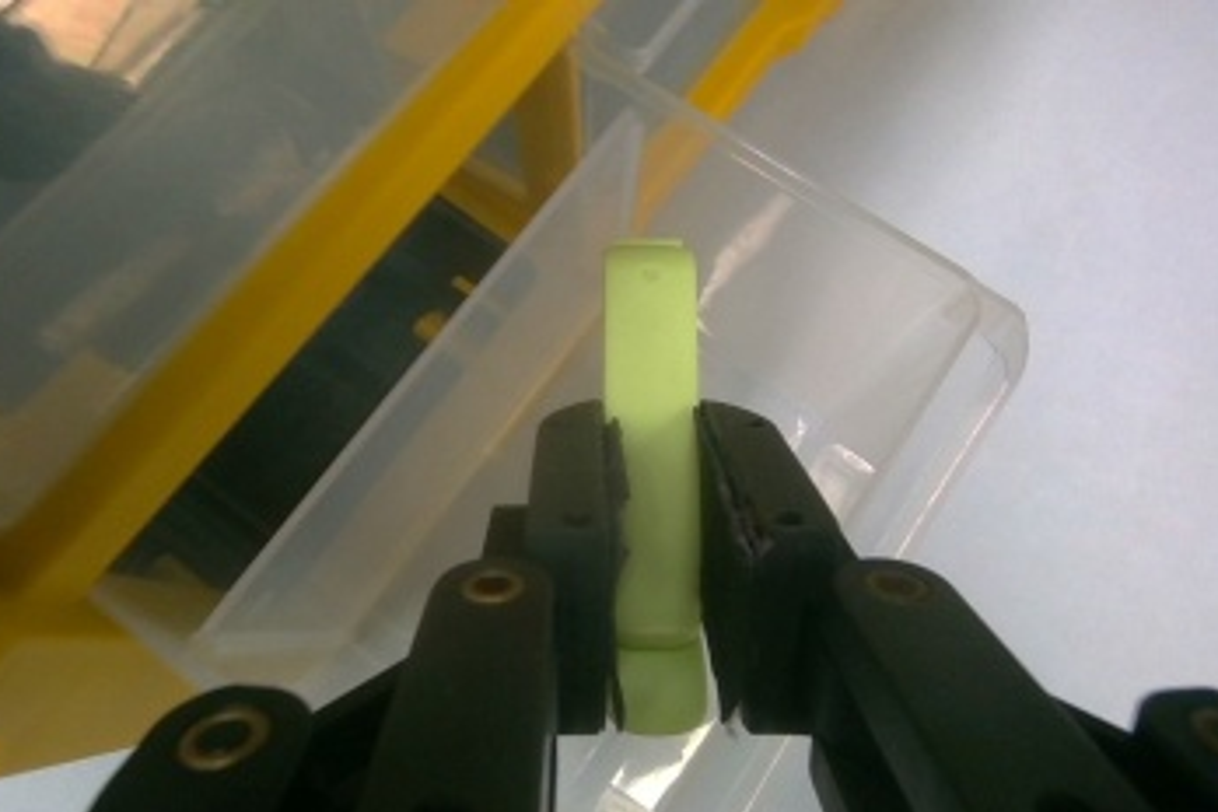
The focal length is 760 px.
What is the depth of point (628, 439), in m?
0.089
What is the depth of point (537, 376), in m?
0.201
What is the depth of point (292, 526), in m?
0.116
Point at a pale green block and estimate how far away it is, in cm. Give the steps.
Pixel: (652, 379)
Opposite edges: (649, 242), (660, 732)
Span in pixels = sqrt((660 - 649)^2 + (732 - 242)^2) = 490 px
True span ≈ 5.7 cm
Depth = focal length * true span / span in pixels = 760 * 5.7 / 490 = 8.8 cm
